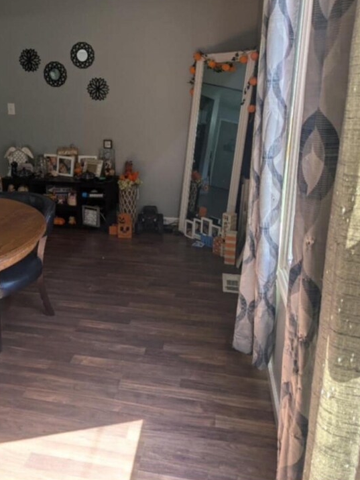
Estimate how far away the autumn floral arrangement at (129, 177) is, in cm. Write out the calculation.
Opposite edges: (127, 160), (127, 188)
Physical size ≈ 29.3 cm
Size in the image = 188 − 160 = 28 px
Focal length ≈ 400 px
Depth = focal length × physical size ÷ size in the image = 400 × 29.3 ÷ 28 = 418.6 cm
